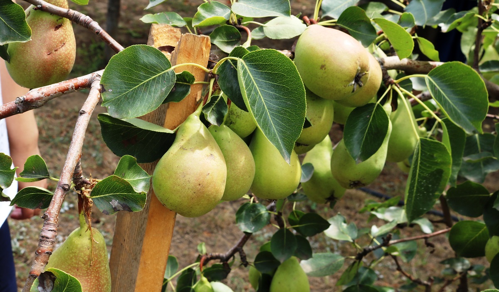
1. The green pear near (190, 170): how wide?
5.8 cm
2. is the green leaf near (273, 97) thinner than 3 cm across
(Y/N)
N
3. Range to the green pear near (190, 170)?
53.2 cm
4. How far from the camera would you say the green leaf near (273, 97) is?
53.4 cm
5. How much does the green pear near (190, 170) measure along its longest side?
9.0 cm
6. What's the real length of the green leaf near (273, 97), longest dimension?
9.2 cm
